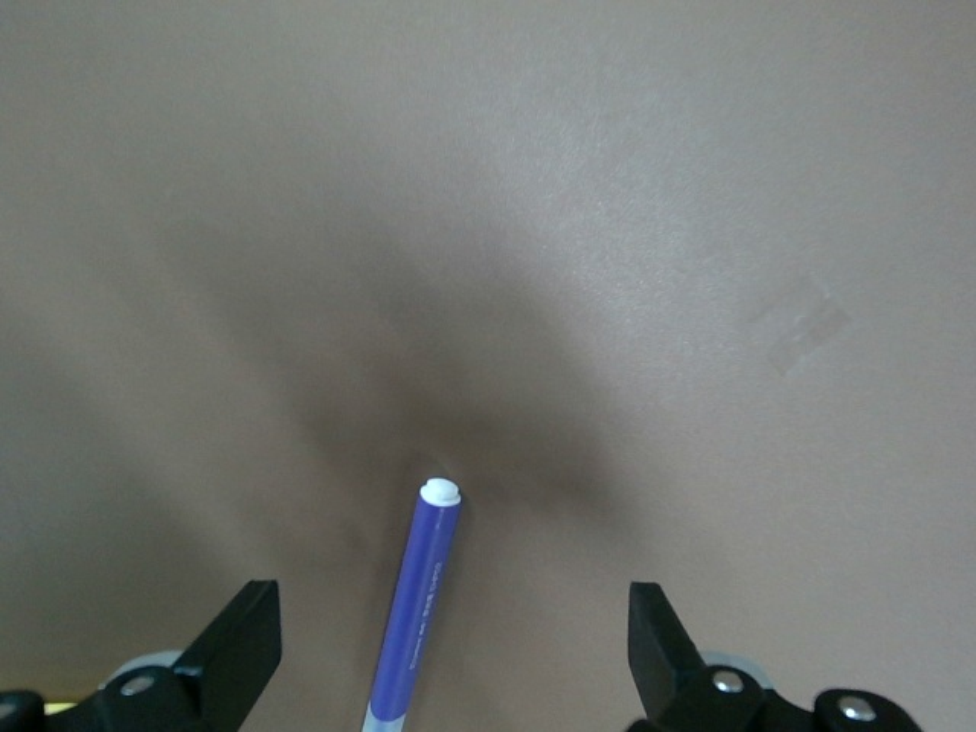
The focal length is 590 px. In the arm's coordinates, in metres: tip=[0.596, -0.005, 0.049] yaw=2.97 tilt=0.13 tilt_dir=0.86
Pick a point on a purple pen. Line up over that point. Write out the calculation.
Purple pen: at (438, 504)
Going straight down, the gripper lands at: (475, 509)
Offset right in the picture ~ -0.012 m
Offset up in the picture ~ 0.006 m
Picture right, in the arm's axes = (cos(yaw), sin(yaw)) = (cos(2.97), sin(2.97)) = (-0.985, 0.171)
Picture up, in the arm's axes = (-sin(yaw), cos(yaw)) = (-0.171, -0.985)
Move = offset right * picture right + offset up * picture up = -0.012 * (-0.985, 0.171) + 0.006 * (-0.171, -0.985) = (0.011, -0.008) m
Goal = tip + move = (0.596, -0.005) + (0.011, -0.008) = (0.607, -0.013) m
Length of the move = sqrt(0.011**2 + (-0.008)**2) = 0.014 m
Lined up before moving (within 0.02 m)? 0.014 < 0.02, so yes
